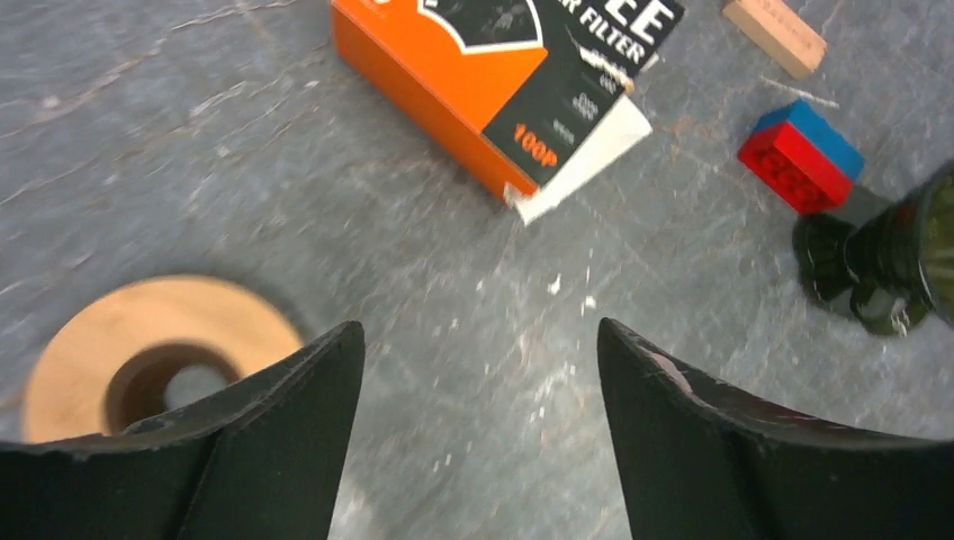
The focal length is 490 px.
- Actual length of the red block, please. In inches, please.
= 2.7
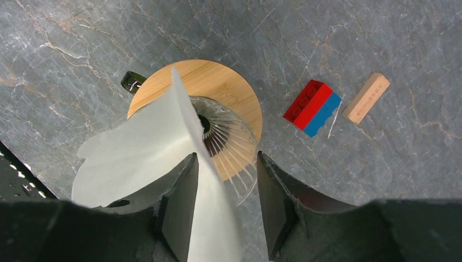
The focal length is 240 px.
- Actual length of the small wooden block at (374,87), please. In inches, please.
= 3.0
